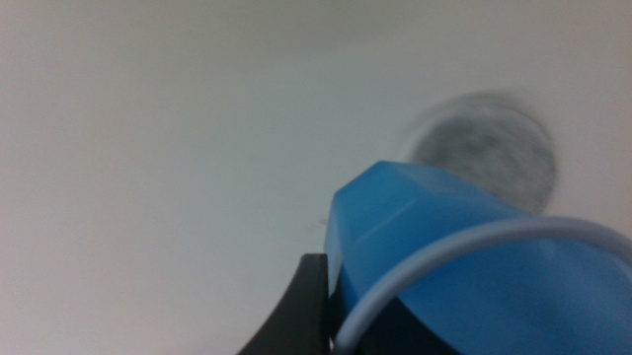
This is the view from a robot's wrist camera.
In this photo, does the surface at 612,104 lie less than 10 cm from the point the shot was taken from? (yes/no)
no
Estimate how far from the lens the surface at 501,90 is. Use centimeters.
23.4
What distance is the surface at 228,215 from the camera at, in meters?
0.248
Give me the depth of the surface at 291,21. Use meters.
0.225
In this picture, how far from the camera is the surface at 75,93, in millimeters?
232
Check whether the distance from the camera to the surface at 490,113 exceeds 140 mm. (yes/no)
yes
